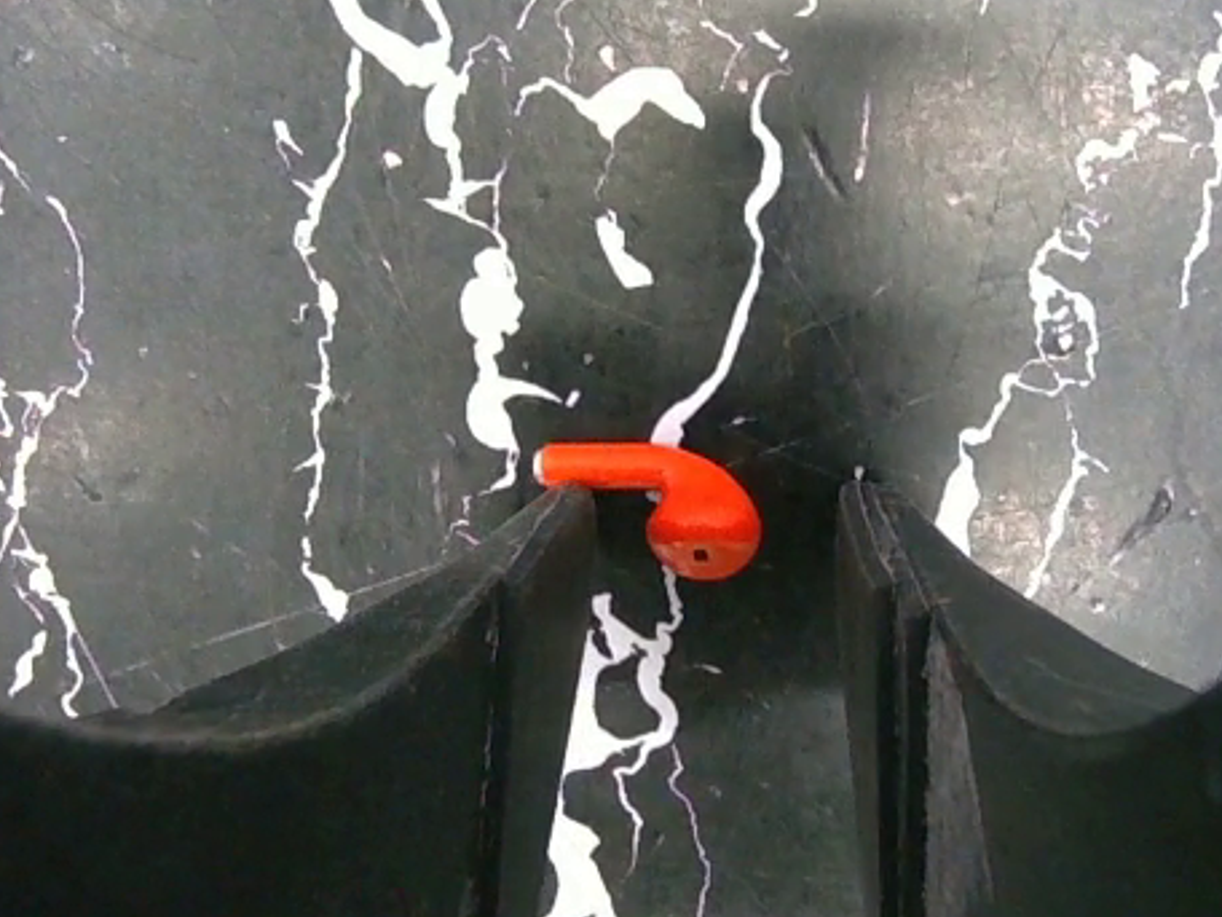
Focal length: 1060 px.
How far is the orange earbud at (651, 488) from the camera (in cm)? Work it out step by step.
Physical span: about 2.8 cm
Endpoints: (583, 443), (750, 554)
Span in the image = sqrt((750 - 583)^2 + (554 - 443)^2) = 201 px
Depth = focal length * physical span / span in the image = 1060 * 2.8 / 201 = 14.8 cm
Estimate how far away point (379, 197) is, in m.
0.144
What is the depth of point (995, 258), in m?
0.145
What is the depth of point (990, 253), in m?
0.145
